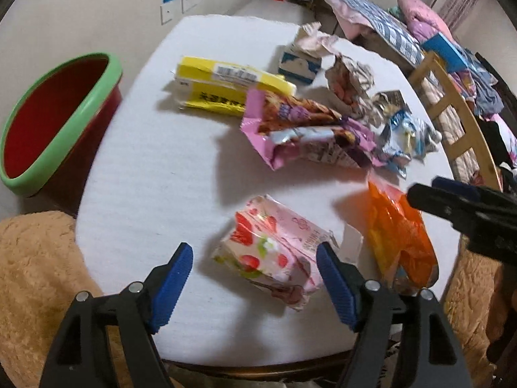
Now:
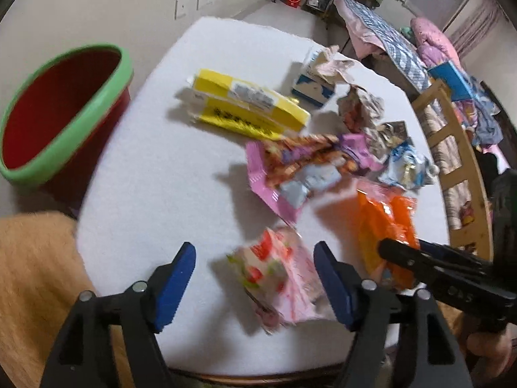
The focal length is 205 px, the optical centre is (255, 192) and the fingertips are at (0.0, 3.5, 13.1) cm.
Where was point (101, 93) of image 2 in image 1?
[91, 95]
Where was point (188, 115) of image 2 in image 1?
[176, 103]
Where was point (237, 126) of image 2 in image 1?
[224, 106]
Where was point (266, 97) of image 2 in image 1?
[249, 74]
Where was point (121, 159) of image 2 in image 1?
[114, 153]
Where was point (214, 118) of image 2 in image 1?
[201, 102]
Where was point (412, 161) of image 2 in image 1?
[412, 129]
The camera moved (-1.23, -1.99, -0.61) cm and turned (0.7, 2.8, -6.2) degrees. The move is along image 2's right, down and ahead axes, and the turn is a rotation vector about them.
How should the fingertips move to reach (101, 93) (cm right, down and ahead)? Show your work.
Same point in image 1: (91, 95)
Lens distortion: too large to triangulate
Estimated depth ≈ 14.1 cm
Right of the camera ≈ -15.3 cm
Down from the camera ≈ -9.8 cm
From the fingertips = (right, down, depth) − fingertips = (-15.3, -9.8, 14.1) − (0.0, 3.5, 13.1) = (-15.3, -13.3, 1.0) cm
Between the fingers? no
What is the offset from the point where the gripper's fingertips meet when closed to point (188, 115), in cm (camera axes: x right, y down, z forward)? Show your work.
Same point in image 1: (176, 103)
Lens distortion: too large to triangulate
Estimated depth ≈ 20.0 cm
Right of the camera ≈ -7.1 cm
Down from the camera ≈ -8.2 cm
From the fingertips = (right, down, depth) − fingertips = (-7.1, -8.2, 20.0) − (0.0, 3.5, 13.1) = (-7.1, -11.7, 6.9) cm
Between the fingers? no
